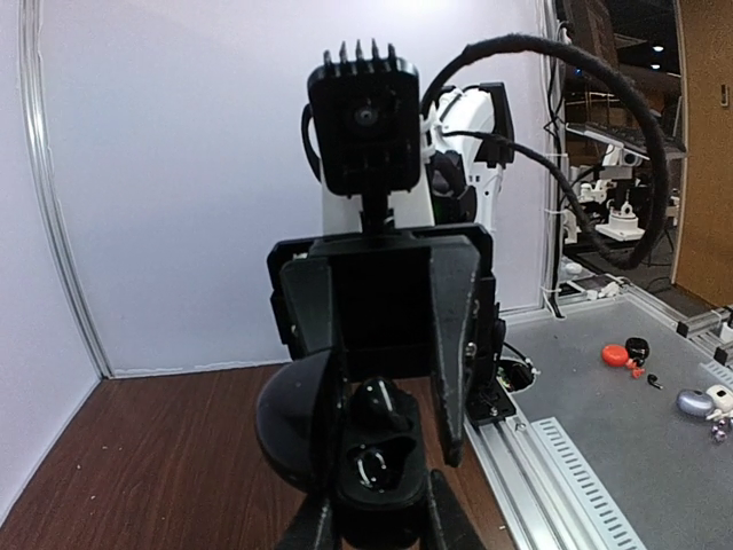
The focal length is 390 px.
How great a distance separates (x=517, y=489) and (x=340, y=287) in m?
0.374

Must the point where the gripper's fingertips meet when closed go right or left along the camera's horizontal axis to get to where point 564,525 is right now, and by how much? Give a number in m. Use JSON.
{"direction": "right", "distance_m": 0.200}

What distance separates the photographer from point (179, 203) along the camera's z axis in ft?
2.092

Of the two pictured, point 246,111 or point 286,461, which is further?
point 246,111

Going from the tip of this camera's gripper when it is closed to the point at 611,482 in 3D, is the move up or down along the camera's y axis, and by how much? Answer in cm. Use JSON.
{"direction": "down", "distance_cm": 18.1}

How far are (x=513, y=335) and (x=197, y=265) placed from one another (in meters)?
0.622

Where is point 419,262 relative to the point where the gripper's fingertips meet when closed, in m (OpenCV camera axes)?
(0.016, -0.062, 0.058)

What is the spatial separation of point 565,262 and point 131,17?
3.966 ft

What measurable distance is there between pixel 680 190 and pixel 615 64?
2.567 meters

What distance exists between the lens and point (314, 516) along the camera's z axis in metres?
0.066

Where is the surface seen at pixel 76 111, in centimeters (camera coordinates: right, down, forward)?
(-58.6, -34.2, 54.1)

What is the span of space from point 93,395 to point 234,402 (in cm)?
34.3

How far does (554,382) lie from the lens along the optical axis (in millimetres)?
559

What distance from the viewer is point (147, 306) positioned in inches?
27.60

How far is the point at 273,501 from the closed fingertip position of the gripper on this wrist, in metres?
0.398

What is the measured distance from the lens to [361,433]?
0.289 feet

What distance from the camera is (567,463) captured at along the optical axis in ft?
1.333

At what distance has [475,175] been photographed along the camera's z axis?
464 mm

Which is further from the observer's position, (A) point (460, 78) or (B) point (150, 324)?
(B) point (150, 324)

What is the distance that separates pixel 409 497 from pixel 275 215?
649 millimetres

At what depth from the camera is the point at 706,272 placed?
207.4 cm

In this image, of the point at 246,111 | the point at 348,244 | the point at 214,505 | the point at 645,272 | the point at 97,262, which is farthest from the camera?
the point at 645,272

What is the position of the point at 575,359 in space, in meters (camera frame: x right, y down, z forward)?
(0.347, 0.126, 0.606)

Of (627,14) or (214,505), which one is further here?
(627,14)

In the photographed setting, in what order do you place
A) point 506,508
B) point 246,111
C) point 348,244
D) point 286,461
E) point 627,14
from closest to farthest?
point 286,461, point 348,244, point 506,508, point 246,111, point 627,14

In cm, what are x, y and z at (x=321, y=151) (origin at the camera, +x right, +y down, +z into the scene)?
(-1.9, -4.6, 12.7)

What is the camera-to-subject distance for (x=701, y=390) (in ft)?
1.497
